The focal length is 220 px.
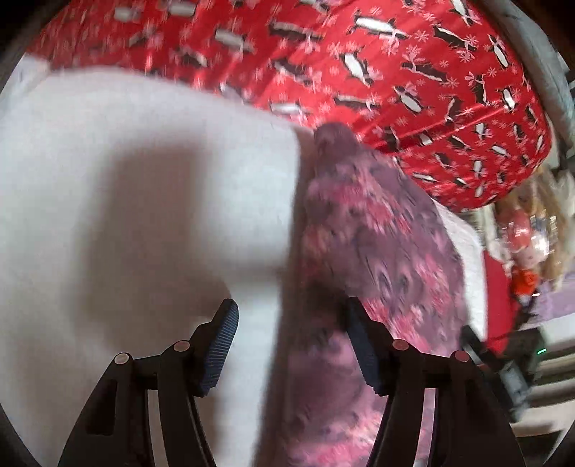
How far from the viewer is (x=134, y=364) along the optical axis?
0.183ft

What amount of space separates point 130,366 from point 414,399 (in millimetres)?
91

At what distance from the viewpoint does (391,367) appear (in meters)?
0.06

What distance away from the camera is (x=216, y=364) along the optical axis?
0.07m

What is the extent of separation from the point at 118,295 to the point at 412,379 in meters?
0.14

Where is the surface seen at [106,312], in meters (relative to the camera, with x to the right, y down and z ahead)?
(-0.098, 0.041, 0.085)

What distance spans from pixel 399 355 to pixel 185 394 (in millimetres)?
71

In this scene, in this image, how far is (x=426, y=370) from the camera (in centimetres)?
5.6

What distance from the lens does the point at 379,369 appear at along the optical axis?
0.06 m

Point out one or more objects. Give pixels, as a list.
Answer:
- purple-and-pink patterned garment [377,230]

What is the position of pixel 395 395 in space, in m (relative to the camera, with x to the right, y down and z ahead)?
(0.031, 0.045, 0.045)

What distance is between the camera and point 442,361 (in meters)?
0.06

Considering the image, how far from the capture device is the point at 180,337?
0.10 metres

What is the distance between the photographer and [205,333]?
3.20 inches
